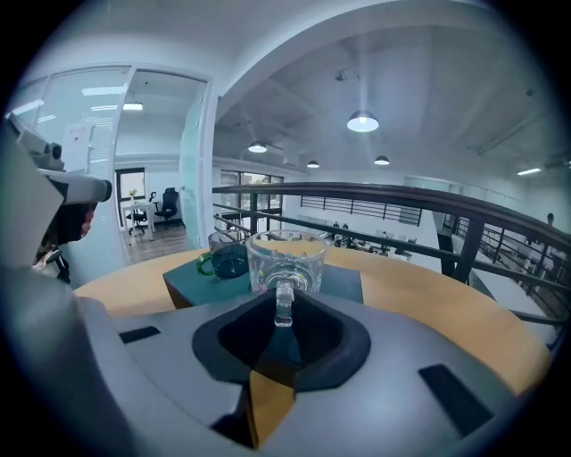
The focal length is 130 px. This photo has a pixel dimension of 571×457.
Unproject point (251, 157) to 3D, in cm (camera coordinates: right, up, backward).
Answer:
(-126.9, 258.5, -468.9)

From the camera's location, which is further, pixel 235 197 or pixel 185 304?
pixel 235 197

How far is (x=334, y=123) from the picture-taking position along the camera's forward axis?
3468mm

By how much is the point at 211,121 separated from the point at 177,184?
3226 mm

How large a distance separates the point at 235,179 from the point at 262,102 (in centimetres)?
327.1

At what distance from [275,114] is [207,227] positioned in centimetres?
368.8

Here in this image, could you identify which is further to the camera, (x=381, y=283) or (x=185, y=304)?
(x=381, y=283)

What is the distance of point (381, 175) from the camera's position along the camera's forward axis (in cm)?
448.1

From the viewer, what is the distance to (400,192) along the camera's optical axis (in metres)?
0.411

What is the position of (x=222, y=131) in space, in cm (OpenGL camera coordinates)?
(-206.2, 313.3, -370.6)

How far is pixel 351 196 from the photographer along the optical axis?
554 millimetres

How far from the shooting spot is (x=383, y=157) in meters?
3.539

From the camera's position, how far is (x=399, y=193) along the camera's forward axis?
16.27 inches

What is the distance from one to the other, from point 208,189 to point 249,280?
5.167ft

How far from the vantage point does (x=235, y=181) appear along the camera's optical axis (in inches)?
209.61

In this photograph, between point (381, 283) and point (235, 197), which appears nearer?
point (381, 283)

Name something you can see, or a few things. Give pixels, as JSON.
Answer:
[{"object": "clear cup", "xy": [288, 260]}]

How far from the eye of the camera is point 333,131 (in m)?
3.890
